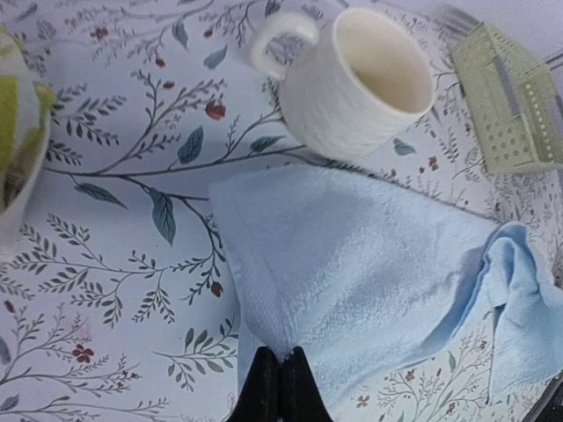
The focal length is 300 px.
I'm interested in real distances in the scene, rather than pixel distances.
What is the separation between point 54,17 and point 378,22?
27.5 centimetres

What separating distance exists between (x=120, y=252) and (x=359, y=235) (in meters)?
0.17

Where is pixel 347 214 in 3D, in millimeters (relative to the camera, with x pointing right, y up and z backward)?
(51, -5, -222)

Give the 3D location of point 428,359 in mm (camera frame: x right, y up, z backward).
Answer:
(152, -154, -251)

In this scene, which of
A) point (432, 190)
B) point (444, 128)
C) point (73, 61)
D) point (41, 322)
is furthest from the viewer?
point (444, 128)

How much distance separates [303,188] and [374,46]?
125mm

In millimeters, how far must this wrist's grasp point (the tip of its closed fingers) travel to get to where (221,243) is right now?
119

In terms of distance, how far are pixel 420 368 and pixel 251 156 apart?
25.7 cm

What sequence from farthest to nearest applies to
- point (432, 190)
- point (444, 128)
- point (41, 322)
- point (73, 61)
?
point (444, 128), point (432, 190), point (73, 61), point (41, 322)

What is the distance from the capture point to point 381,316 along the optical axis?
215mm

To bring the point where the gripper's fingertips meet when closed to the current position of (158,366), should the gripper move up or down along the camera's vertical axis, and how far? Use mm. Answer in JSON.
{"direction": "down", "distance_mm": 56}

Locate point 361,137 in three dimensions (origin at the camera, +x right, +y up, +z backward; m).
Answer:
(0.059, 0.049, -0.202)

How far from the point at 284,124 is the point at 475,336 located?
0.32 meters

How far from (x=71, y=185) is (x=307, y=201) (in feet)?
0.55

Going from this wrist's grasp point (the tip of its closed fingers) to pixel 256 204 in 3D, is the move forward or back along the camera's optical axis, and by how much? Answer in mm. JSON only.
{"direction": "forward", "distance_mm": 110}

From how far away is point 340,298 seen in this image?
0.21 metres

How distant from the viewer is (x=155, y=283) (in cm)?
18.3

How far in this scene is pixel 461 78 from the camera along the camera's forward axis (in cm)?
34.2

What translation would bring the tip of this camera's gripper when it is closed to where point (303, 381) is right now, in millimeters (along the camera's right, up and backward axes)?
(6, 6, 24)

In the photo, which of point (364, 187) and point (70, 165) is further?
point (364, 187)

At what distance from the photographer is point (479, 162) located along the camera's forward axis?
1.079ft

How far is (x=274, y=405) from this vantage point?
0.210 ft

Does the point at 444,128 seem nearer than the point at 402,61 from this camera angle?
No

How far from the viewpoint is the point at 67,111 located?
0.579ft

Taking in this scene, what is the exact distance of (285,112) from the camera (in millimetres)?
227

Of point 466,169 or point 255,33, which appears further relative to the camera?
point 466,169

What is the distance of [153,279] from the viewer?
183mm
